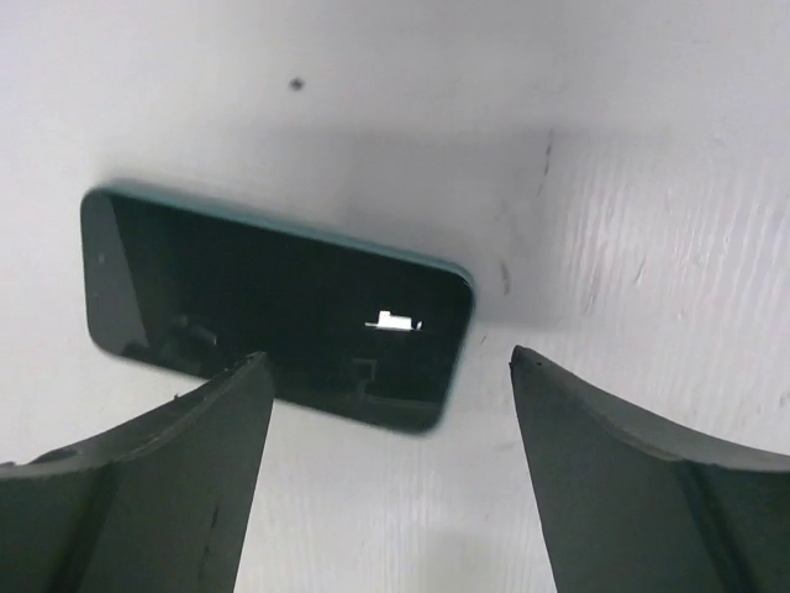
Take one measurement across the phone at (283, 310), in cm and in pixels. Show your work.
Real span ≈ 15.0 cm
Opposite edges: (83, 259), (459, 356)
Span in the image = √((459 − 83)² + (356 − 259)²) = 388 px
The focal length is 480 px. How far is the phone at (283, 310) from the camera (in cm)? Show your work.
Distance = focal length × real span / span in the image = 480 × 15.0 / 388 = 18.6 cm
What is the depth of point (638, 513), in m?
0.072
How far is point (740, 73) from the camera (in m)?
0.137
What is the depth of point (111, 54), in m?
0.163
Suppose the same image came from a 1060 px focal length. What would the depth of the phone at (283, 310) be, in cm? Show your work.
Distance = focal length × real span / span in the image = 1060 × 15.0 / 388 = 41.0 cm
